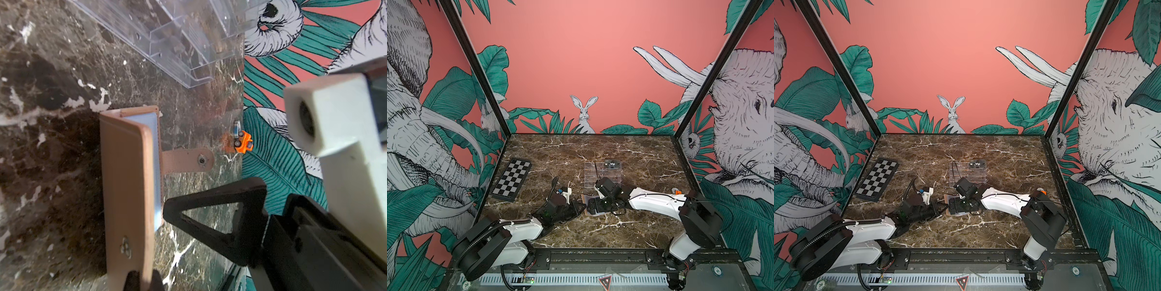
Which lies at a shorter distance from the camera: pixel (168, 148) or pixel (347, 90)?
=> pixel (347, 90)
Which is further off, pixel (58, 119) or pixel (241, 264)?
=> pixel (241, 264)
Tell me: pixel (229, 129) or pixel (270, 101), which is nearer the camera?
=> pixel (229, 129)
